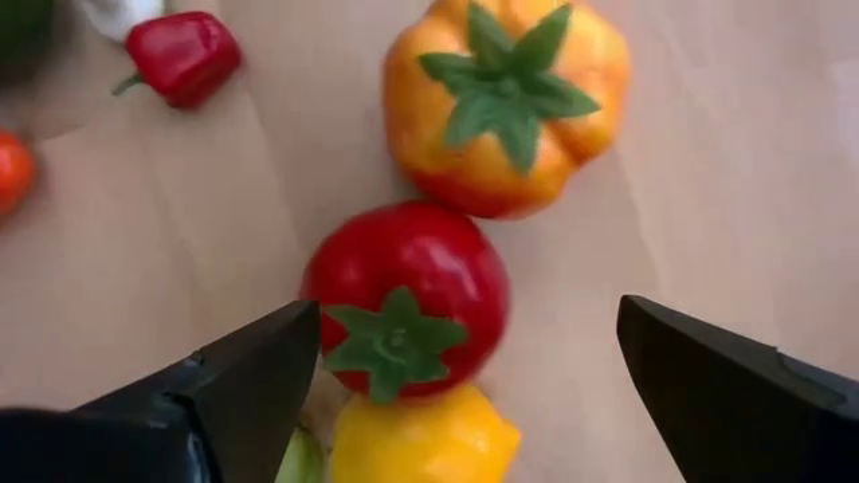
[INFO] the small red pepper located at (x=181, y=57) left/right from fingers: Left: 10.0 cm.
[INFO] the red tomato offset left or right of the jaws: Left: 1.8 cm.
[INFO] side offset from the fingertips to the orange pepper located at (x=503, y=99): Right: 1.1 cm.
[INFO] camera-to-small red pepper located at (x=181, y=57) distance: 15.8 cm.
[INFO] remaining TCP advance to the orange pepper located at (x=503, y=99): 3.6 cm.
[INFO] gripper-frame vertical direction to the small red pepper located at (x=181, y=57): Up.
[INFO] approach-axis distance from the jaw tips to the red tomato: 1.9 cm.
